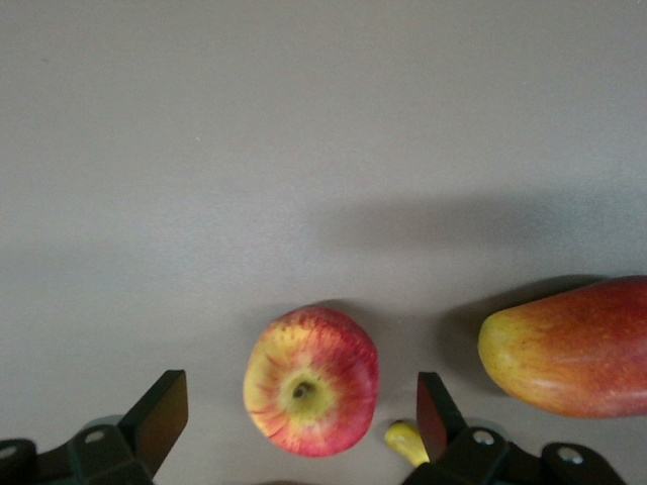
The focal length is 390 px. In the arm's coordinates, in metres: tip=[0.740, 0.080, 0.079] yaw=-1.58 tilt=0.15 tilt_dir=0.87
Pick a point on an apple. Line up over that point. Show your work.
Apple: pixel (311, 395)
Spot straight below the gripper: (310, 377)
Gap right in the image ≈ 0.000 m
Gap up in the image ≈ -0.010 m
Image right, in the arm's axes = (cos(yaw), sin(yaw)) = (cos(-1.58), sin(-1.58)) = (-0.009, -1.000)
Image up, in the arm's axes = (-sin(yaw), cos(yaw)) = (1.000, -0.009)
Move = gap right × image right + gap up × image up = 0.000 × (-0.009, -1.000) + (-0.010) × (1.000, -0.009) = (-0.010, 0.000) m
Target = tip + move = (0.740, 0.080) + (-0.010, 0.000) = (0.730, 0.080) m
Length of the move = √((-0.010)² + 0.000²) = 0.010 m
Already lined up (within 0.02 m)? 0.010 < 0.02, so yes
